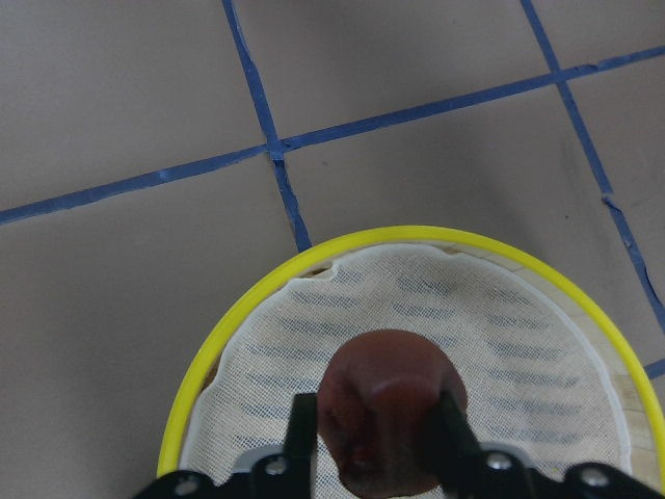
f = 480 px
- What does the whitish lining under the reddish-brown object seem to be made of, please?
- Possibly paper towel or cloth
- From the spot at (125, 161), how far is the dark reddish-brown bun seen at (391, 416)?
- Somewhere around 269 mm.
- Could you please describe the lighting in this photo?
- Dim and rather uneven
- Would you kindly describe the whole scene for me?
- A dark gripper reaches in from the bottom edge towards a rounded, dark reddish-brown object. The object is above a round, yellow-rimmed container or plate lined with a whitish, textured sheet. Around it is a greyish tiled surface with blue lines between the tiles.
